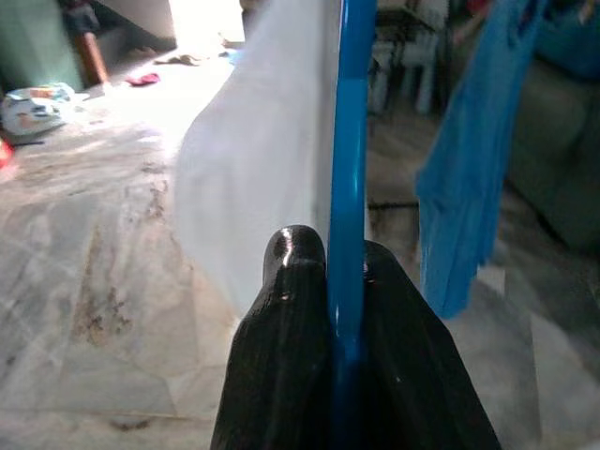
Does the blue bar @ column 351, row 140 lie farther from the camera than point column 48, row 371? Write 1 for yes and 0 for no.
0

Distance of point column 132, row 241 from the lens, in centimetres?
121.5 cm

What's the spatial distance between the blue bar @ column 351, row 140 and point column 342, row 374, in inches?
1.7 in

